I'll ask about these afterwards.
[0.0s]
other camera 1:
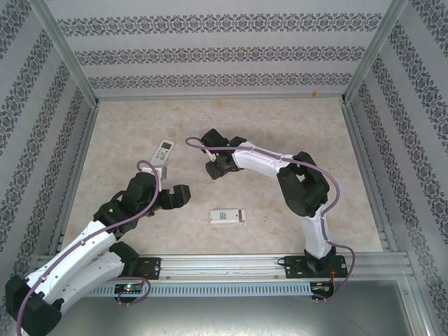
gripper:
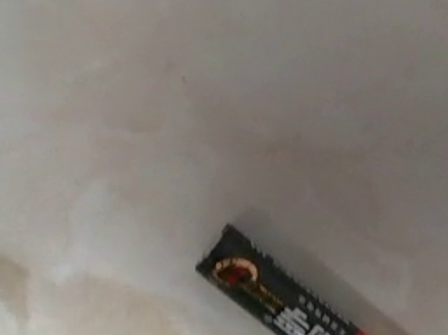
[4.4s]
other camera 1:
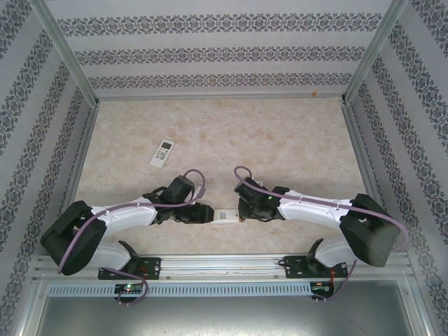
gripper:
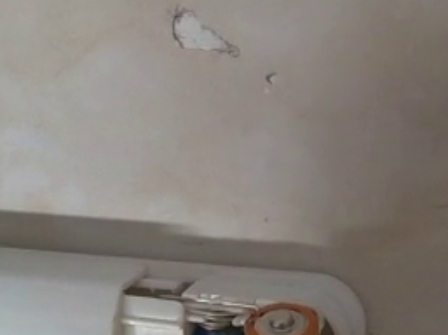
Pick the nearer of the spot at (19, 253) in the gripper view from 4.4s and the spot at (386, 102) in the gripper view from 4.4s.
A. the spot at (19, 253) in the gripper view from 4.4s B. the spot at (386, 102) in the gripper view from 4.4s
B
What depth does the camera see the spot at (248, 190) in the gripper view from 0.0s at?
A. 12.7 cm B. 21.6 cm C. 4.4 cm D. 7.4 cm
A
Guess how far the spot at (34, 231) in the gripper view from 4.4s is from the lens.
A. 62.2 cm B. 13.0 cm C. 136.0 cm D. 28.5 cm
B
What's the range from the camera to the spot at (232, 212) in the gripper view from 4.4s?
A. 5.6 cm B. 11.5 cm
B
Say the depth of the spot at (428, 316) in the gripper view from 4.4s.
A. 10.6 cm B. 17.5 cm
A
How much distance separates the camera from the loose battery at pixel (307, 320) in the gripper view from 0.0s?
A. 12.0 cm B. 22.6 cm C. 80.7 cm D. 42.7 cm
A
